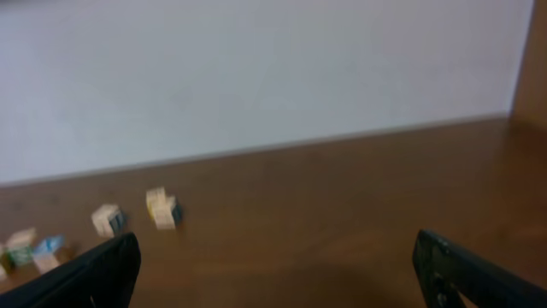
**Tell me the along-axis distance from the gripper's tips to the block @ column 107, row 217. Round it.**
Around 10 inches

**Where does the block @ column 107, row 217 sit laterally compared with the fingertips? Round it.**
Left by 10 inches

